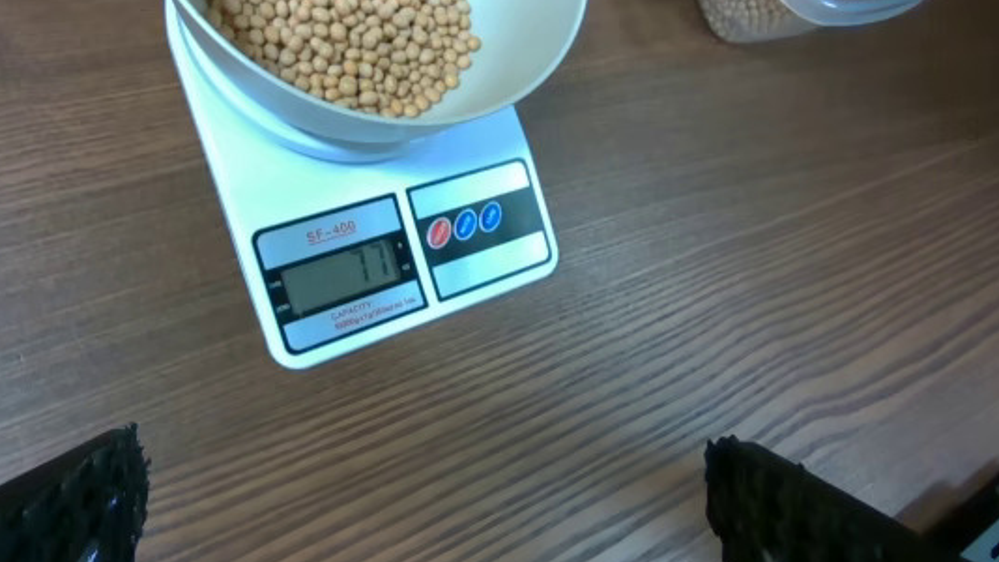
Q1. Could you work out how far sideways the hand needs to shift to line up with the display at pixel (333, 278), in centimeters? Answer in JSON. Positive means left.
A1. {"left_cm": 4.7}

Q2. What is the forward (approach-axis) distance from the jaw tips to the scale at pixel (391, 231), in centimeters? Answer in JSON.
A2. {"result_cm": 18.4}

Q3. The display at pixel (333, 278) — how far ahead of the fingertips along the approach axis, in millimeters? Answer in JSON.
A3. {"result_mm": 165}

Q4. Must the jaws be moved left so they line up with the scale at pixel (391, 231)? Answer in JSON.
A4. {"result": true}

